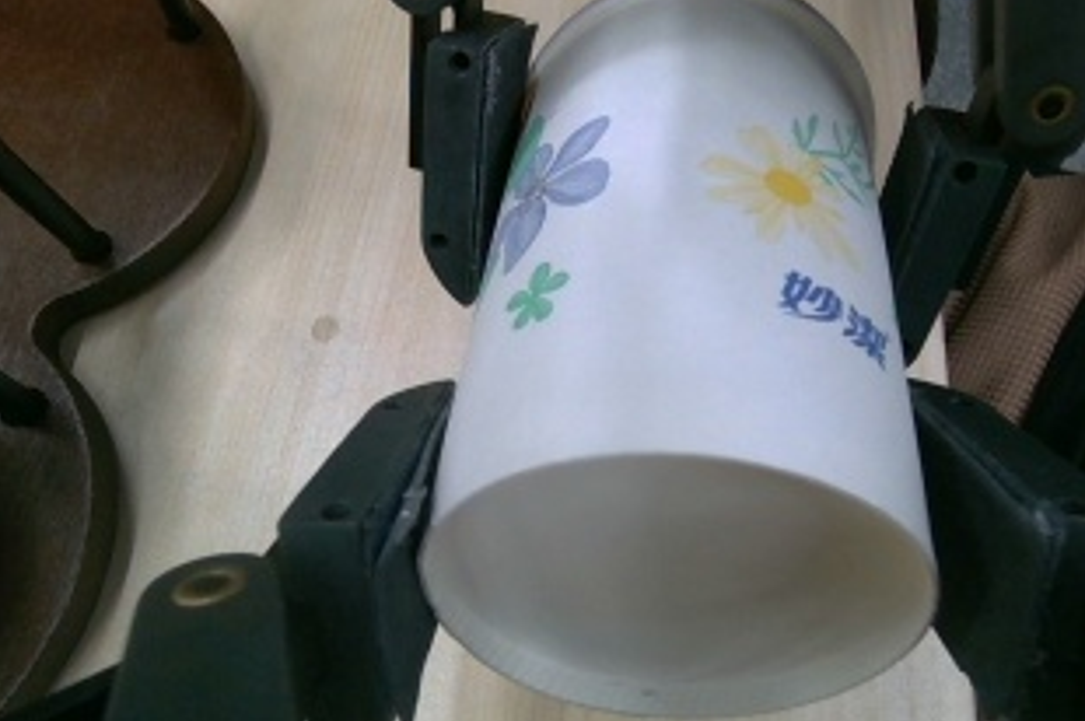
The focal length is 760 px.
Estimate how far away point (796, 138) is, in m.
0.08
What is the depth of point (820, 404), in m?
0.06
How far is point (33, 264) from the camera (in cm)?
16.3
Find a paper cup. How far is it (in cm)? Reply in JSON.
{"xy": [677, 554], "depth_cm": 6.4}
